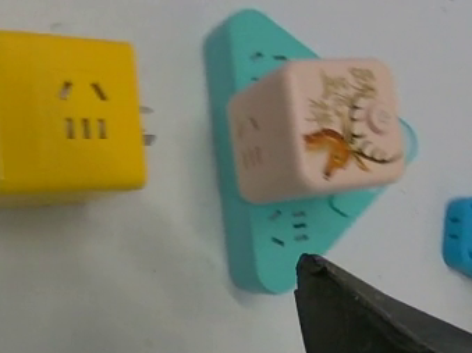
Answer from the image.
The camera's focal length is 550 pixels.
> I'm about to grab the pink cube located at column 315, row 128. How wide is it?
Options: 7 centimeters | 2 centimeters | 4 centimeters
7 centimeters
